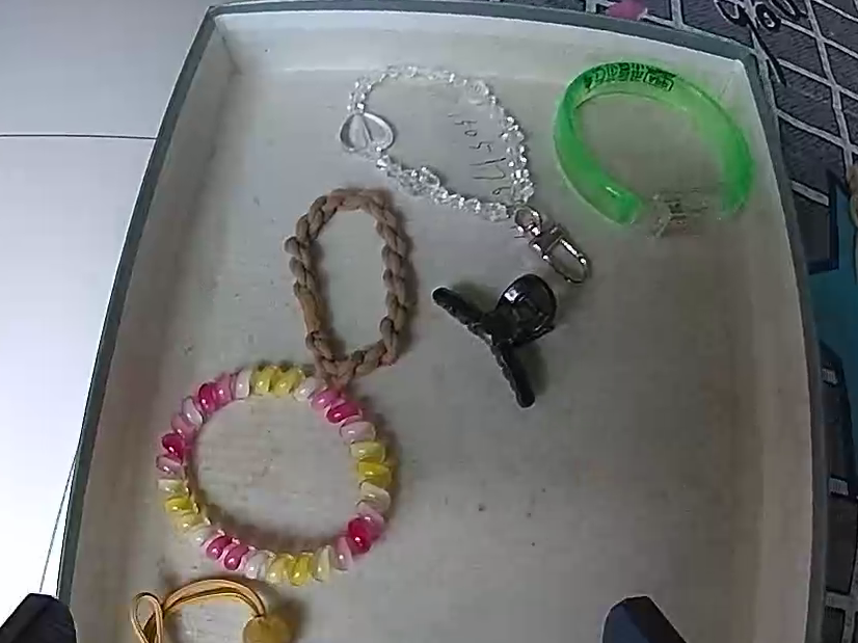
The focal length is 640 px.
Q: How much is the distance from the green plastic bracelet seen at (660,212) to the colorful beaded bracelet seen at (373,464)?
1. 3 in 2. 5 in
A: 2
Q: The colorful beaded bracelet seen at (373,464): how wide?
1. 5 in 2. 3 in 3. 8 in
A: 2
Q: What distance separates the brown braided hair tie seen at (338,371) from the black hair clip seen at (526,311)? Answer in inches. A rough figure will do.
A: 2 in
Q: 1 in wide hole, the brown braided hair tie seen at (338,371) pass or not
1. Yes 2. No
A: 2
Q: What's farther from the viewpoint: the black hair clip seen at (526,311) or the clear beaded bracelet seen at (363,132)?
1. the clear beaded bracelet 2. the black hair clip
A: 1
